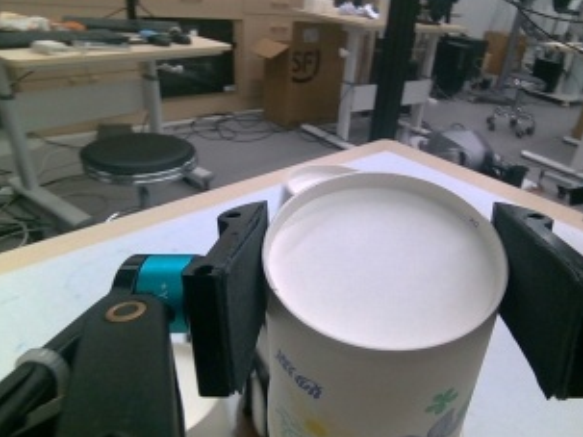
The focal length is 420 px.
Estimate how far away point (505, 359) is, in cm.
39.9
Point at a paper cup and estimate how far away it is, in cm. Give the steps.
Position in the image: (385, 260)
Endpoints: (269, 318), (496, 314)
Size in the image = sqrt((496 - 269)^2 + (318 - 314)^2) = 227 px
Actual size ≈ 4.4 cm
Distance from the camera = focal length * actual size / size in the image = 420 * 4.4 / 227 = 8.1 cm
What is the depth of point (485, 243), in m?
0.093
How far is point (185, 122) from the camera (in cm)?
266.0
